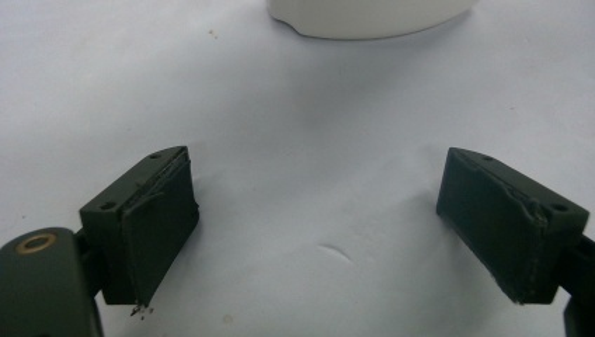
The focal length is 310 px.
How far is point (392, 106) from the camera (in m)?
0.120
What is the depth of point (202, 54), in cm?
13.0
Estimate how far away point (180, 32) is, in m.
0.135
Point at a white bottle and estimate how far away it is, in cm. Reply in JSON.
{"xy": [329, 18], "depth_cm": 12.8}
